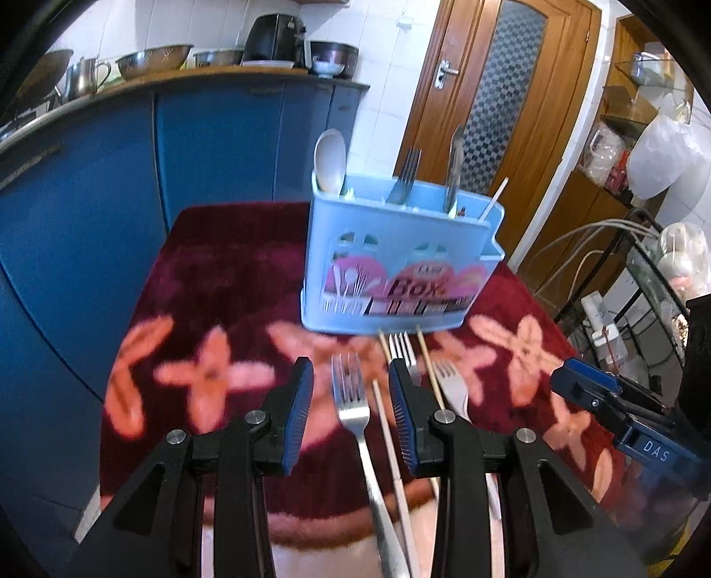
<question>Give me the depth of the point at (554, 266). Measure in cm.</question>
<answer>102.3 cm</answer>
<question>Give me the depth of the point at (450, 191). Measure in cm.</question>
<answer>23.2 cm</answer>
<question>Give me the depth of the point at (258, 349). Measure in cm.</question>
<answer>23.4 cm</answer>
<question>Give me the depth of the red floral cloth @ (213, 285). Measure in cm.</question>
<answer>28.2 cm</answer>
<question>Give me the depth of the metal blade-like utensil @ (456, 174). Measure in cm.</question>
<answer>22.2 cm</answer>
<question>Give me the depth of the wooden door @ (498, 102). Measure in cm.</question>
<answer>102.3 cm</answer>
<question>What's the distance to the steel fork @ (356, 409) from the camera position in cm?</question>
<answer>20.9 cm</answer>
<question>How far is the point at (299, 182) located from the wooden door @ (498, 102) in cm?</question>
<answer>113.0 cm</answer>
